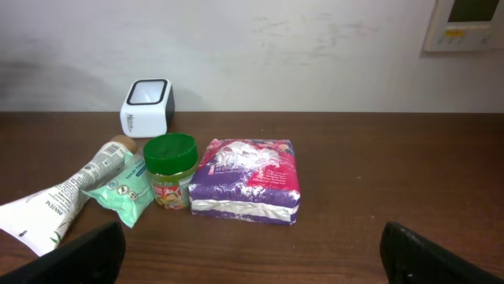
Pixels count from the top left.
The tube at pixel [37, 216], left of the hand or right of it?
left
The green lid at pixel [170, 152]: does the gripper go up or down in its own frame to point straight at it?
down
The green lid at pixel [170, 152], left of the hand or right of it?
left
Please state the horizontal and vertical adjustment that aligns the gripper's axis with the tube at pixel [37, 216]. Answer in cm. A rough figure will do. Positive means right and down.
(-23, 12)
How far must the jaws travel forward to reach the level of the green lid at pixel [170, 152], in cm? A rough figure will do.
20
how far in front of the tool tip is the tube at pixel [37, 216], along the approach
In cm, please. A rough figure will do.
14
